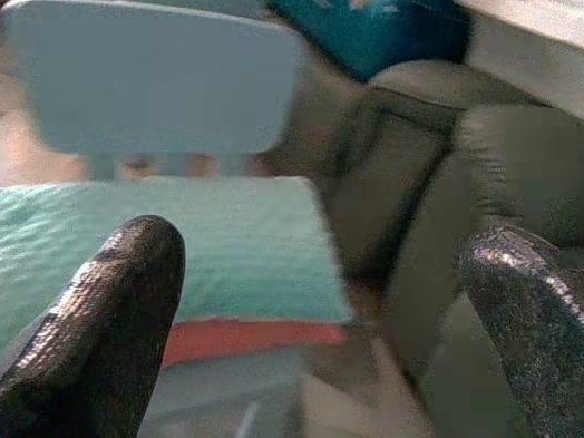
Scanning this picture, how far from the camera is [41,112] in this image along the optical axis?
556 millimetres

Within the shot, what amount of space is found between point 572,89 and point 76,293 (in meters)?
0.943

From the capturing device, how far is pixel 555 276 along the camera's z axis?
7.4cm

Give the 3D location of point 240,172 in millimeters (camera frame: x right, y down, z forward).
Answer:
(-83, -76, 721)

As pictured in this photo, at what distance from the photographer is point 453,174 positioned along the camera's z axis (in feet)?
2.570

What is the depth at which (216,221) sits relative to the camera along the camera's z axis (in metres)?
0.558

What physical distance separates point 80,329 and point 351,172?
100.2cm

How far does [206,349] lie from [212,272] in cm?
11.6

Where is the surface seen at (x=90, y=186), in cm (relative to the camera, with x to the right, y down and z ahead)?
(-26.1, -4.2, 58.0)

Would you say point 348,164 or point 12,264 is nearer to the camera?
point 12,264

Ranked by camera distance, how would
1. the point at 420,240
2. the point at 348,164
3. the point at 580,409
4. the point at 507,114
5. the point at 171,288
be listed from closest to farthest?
the point at 580,409 < the point at 171,288 < the point at 507,114 < the point at 420,240 < the point at 348,164

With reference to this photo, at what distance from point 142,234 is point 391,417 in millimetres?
953

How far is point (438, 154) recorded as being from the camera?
82.5 centimetres

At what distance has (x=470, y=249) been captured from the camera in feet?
0.322

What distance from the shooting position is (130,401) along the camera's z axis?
2.95 inches

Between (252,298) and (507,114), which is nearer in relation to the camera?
(252,298)

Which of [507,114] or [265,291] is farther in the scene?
[507,114]

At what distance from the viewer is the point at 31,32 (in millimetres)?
510

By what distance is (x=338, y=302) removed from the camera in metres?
0.582

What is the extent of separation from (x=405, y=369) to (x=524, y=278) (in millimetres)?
976

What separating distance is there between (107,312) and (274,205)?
54.9 cm

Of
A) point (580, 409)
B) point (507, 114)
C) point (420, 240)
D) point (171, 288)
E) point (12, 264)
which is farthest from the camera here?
point (420, 240)

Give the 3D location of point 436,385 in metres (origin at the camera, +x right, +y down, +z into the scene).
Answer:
(0.264, 0.303, 0.818)
